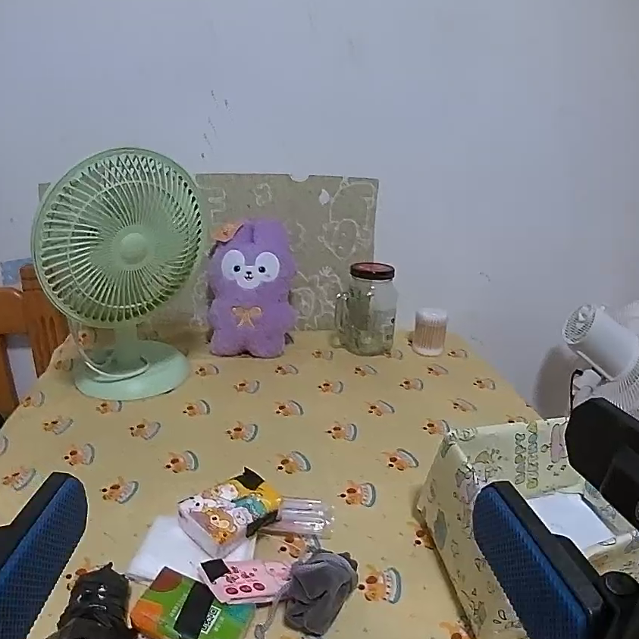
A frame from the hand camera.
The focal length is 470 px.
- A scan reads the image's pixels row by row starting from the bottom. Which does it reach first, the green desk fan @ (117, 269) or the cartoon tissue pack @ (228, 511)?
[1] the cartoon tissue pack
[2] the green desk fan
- 1
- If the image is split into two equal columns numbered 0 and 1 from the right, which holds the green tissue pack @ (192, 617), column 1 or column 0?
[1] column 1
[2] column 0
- 1
